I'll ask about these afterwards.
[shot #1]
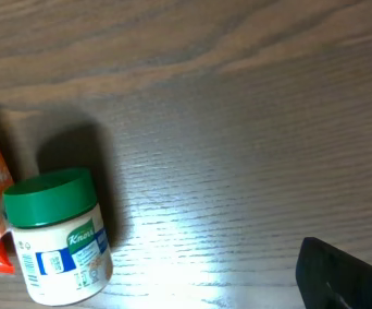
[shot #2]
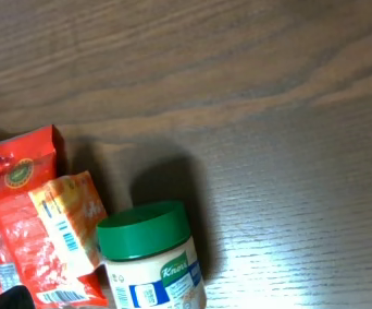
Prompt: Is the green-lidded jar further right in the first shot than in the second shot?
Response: No

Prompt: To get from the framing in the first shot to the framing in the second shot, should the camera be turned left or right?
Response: Left

